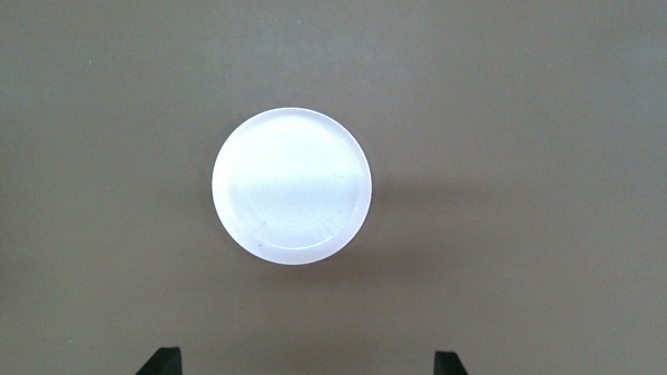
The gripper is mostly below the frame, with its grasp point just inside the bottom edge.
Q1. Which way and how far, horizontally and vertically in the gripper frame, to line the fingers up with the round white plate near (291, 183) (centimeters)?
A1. Left: 4.4 cm and up: 4.4 cm

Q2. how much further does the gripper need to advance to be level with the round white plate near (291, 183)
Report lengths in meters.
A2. 0.357 m

